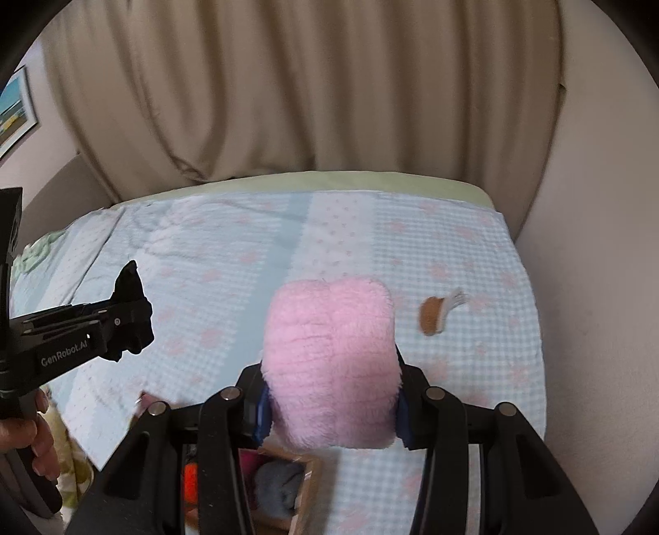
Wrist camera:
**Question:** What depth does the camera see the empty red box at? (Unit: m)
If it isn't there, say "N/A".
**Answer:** N/A

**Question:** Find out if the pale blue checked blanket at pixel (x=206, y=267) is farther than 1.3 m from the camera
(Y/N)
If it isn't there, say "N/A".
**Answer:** N

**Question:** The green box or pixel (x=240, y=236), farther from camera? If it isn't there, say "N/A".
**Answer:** N/A

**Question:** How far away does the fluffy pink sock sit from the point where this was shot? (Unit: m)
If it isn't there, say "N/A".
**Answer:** 0.083 m

